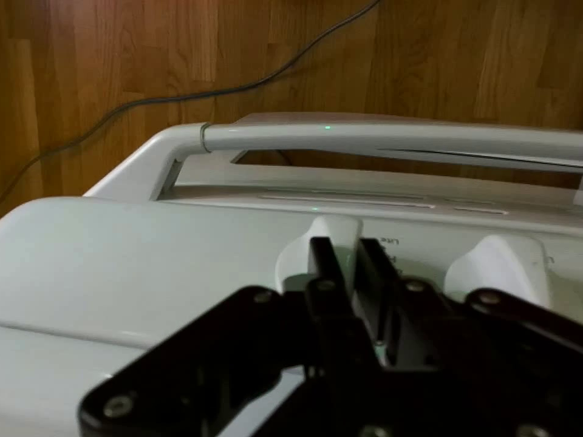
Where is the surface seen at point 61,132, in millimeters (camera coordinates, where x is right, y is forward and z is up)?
(-592, 1113, 223)

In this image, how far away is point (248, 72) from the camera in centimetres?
101.8

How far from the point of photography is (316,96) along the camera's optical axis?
1019 millimetres

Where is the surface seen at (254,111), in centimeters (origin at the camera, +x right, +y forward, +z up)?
(-8.7, 104.3, 25.2)

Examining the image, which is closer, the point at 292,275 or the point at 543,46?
the point at 292,275

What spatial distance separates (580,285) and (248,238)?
150 mm

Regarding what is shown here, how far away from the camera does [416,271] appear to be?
0.206m

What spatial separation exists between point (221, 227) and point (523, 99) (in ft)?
3.162

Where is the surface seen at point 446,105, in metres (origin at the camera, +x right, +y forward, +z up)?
(0.337, 1.001, 0.248)

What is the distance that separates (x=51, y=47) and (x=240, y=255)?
1.103 metres

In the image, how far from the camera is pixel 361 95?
1.009m

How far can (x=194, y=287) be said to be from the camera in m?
0.192

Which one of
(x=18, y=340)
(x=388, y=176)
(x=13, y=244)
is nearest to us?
(x=18, y=340)

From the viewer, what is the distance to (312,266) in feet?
0.504

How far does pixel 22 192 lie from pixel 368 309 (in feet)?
4.213

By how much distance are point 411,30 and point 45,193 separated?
3.279 feet

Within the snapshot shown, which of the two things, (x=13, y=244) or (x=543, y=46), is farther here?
(x=543, y=46)

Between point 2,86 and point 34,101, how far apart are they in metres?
0.092

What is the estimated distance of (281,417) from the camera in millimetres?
84

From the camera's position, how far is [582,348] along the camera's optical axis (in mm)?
104

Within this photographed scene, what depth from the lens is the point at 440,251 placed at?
0.714 feet

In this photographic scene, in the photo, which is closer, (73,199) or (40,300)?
(40,300)

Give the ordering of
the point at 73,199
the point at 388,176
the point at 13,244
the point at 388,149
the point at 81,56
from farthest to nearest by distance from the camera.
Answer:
1. the point at 81,56
2. the point at 388,176
3. the point at 388,149
4. the point at 73,199
5. the point at 13,244
